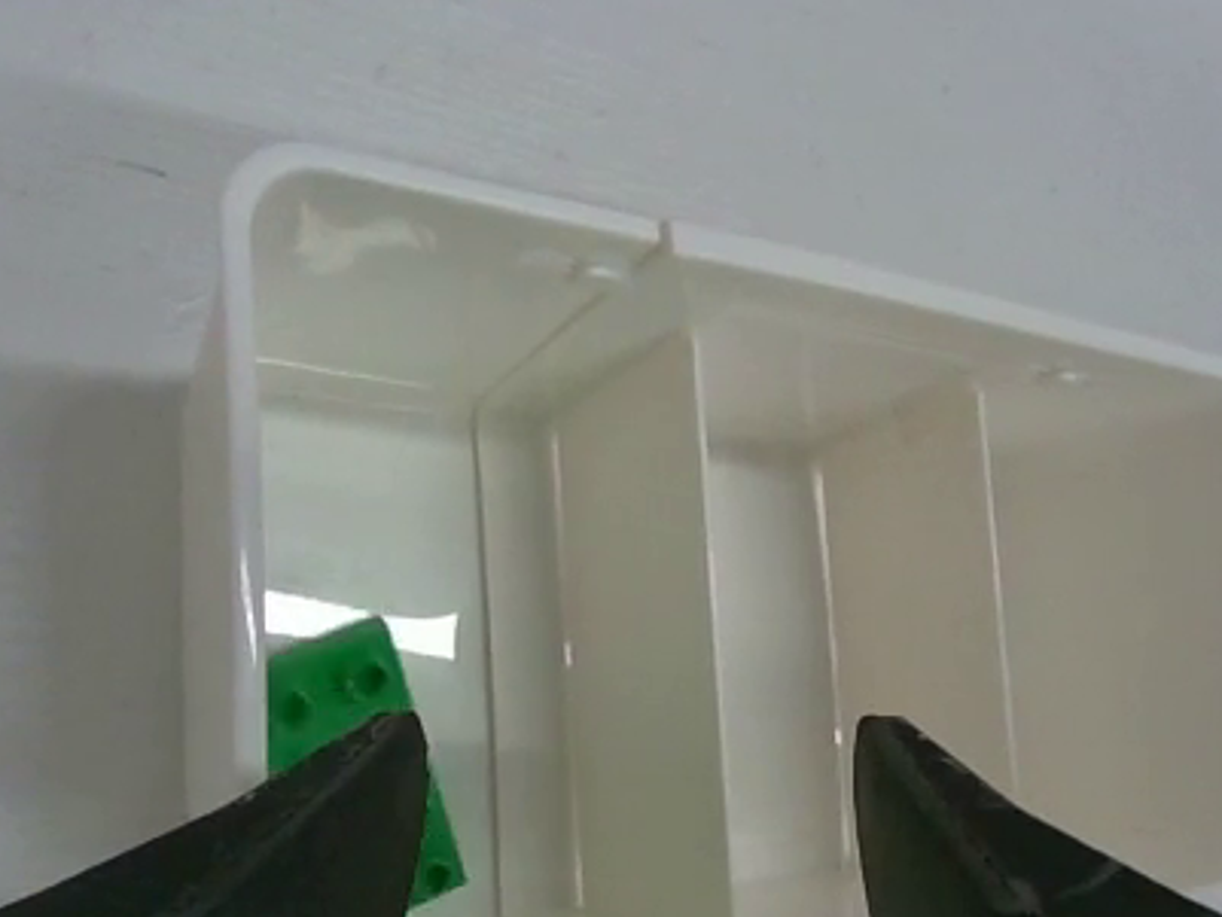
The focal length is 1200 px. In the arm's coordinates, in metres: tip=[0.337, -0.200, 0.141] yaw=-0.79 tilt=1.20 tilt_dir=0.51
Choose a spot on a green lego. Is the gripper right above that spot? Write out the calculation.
Green lego: pixel (339, 677)
Where the gripper would land: (324, 802)
Gap right in the picture: about -0.003 m
Gap up in the picture: about 0.025 m
Picture right, in the arm's axes = (cos(yaw), sin(yaw)) = (cos(-0.79), sin(-0.79)) = (0.704, -0.710)
Picture up, in the arm's axes = (-sin(yaw), cos(yaw)) = (0.710, 0.704)
Move = gap right * picture right + gap up * picture up = -0.003 * (0.704, -0.710) + 0.025 * (0.710, 0.704) = (0.016, 0.020) m
Goal = tip + move = (0.337, -0.200) + (0.016, 0.020) = (0.353, -0.180) m
Length of the move = sqrt(0.016^2 + 0.020^2) = 0.026 m
Lined up (within 0.02 m)? 0.026 >= 0.02, so no
